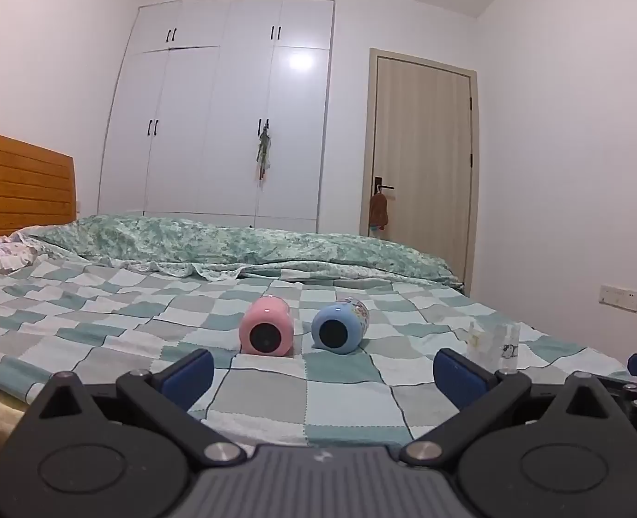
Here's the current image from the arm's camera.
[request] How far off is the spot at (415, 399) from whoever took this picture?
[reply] Roughly 37.2 centimeters.
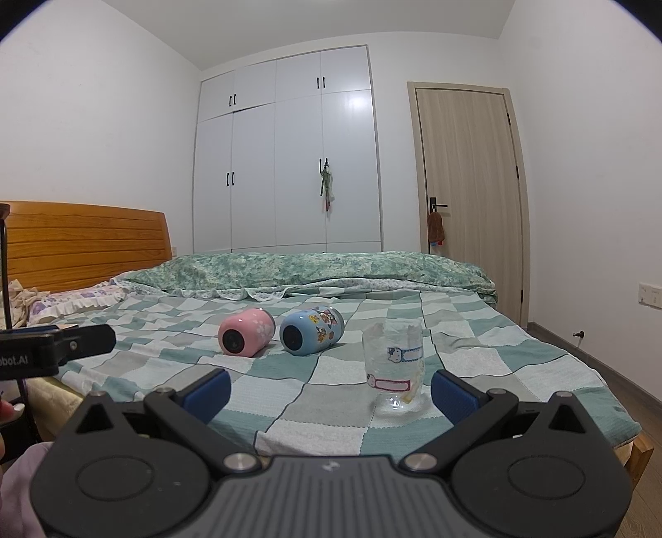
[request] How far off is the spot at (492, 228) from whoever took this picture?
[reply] Roughly 213.5 centimeters.
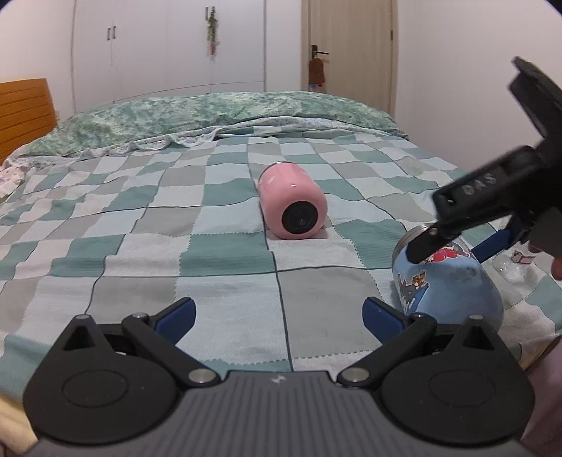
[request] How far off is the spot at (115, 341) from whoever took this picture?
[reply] Roughly 8.1 centimeters.
